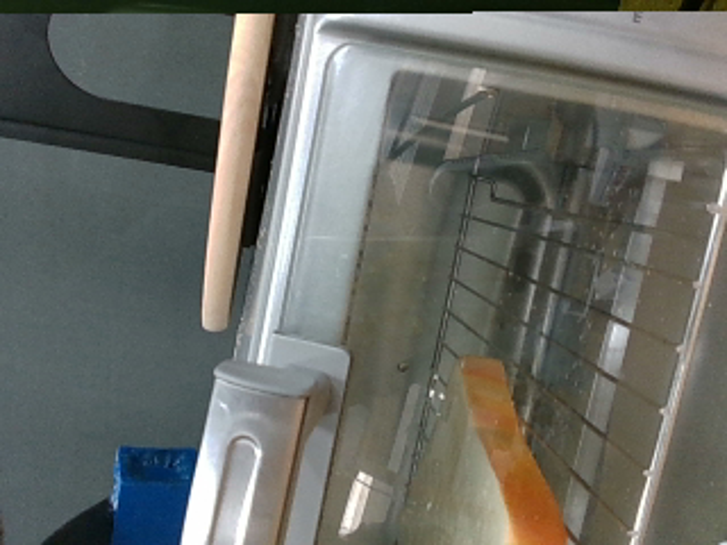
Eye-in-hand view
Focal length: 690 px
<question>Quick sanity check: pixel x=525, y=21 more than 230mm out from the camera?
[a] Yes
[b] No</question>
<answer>b</answer>
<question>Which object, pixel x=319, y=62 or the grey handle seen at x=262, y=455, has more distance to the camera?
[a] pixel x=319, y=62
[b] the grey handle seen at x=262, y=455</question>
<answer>a</answer>
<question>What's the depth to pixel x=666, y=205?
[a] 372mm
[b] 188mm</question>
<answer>b</answer>
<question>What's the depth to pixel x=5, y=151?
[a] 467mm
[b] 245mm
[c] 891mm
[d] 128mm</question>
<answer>a</answer>
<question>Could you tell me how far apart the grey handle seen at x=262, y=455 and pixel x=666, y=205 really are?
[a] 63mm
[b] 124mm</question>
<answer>b</answer>
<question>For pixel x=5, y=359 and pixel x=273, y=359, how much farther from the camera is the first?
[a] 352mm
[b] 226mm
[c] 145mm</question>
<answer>a</answer>
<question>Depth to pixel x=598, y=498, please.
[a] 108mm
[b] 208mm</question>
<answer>b</answer>
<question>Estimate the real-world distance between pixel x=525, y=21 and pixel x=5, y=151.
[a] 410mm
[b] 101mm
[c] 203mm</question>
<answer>a</answer>
